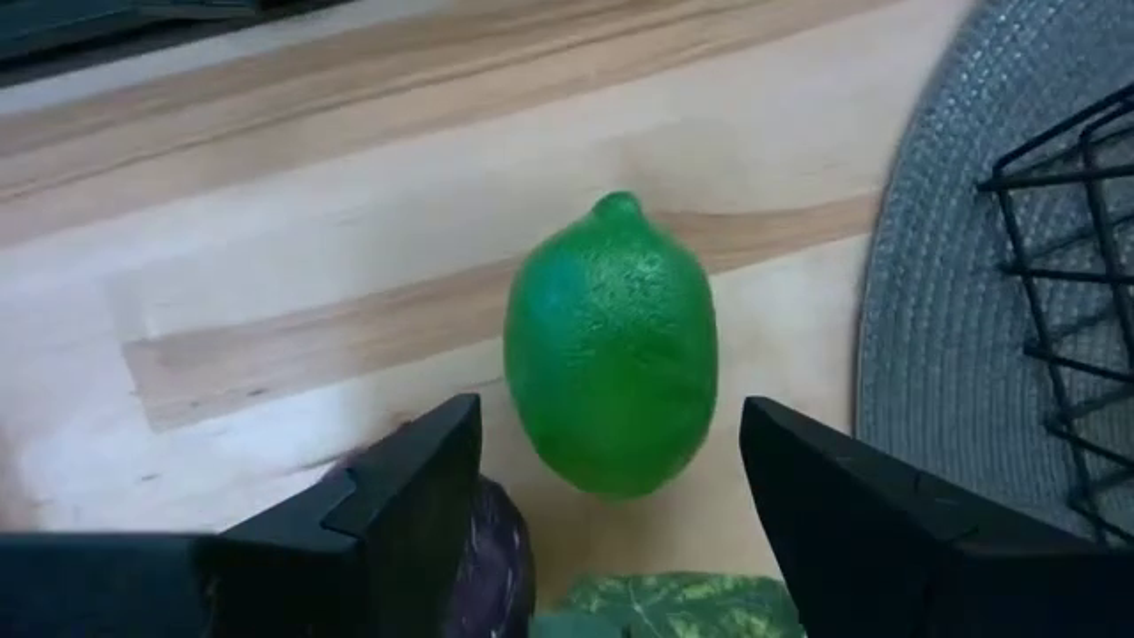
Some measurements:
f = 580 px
Please report the distance between the lens and the green lime.
A. 220 millimeters B. 118 millimeters
Answer:
B.
Please report the distance between the lens and the worktop.
A. 87 millimeters B. 266 millimeters C. 152 millimeters
Answer:
C.
Am I right that the green lime is wider than 28 millimeters?
A. No B. Yes
Answer:
B.
